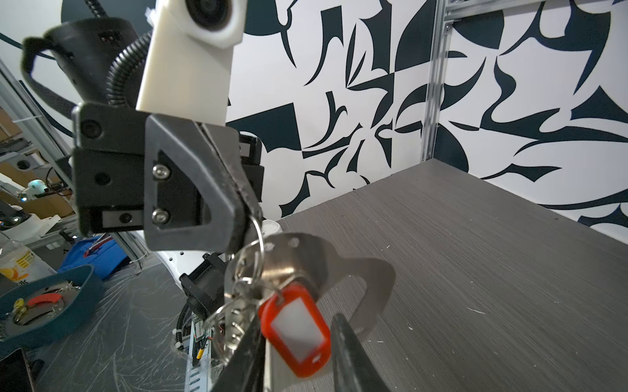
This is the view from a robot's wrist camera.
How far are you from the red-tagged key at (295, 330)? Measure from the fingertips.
1.6cm.
